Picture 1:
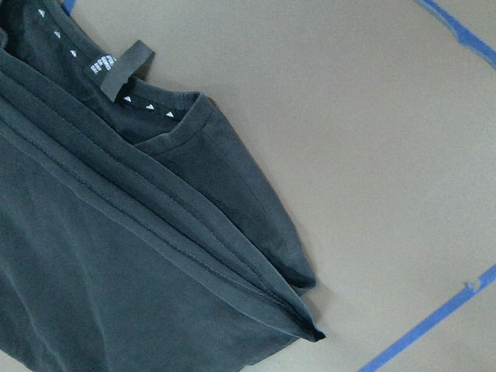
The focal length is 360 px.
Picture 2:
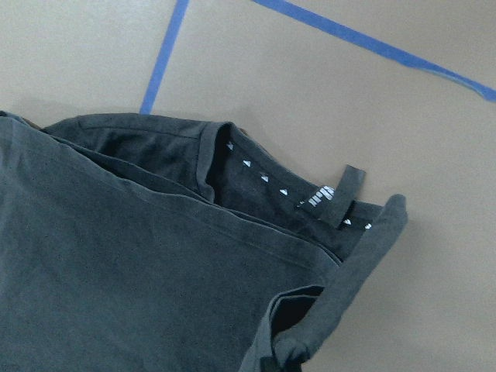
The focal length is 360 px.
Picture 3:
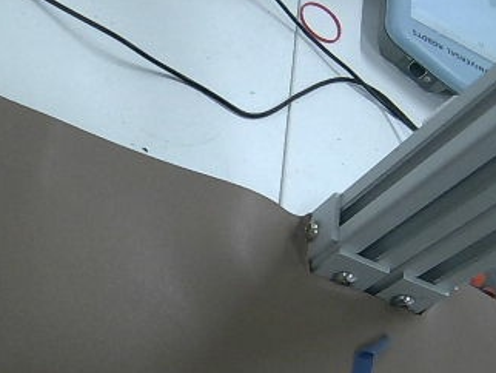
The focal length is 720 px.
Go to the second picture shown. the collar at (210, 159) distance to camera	12.0 inches
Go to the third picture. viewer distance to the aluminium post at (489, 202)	11.0 inches
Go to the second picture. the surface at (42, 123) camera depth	13.3 inches
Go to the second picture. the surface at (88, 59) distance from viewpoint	12.8 inches
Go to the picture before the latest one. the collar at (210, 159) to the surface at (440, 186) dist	7.5 inches
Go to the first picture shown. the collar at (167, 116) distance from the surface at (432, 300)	10.6 inches
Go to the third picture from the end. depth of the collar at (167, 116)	11.6 inches
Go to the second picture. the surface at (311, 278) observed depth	11.4 inches
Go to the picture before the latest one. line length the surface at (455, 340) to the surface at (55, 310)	14.4 inches
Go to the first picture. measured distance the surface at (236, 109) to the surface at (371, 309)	8.2 inches
